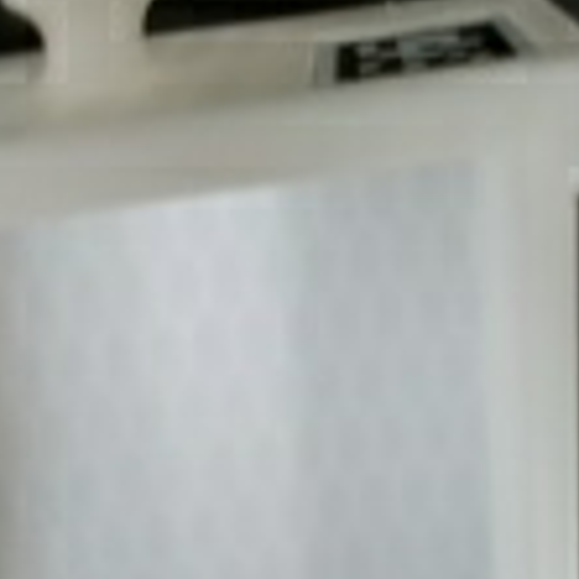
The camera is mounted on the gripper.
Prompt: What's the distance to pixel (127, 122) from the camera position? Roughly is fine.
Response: 8cm.

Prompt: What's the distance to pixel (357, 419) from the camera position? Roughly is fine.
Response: 13cm.

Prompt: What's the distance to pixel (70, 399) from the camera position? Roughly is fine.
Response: 13cm.

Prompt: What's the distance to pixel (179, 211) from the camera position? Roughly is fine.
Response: 13cm.

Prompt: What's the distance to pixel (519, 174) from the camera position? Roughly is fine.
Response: 8cm.

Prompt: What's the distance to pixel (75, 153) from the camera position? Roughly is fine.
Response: 8cm.

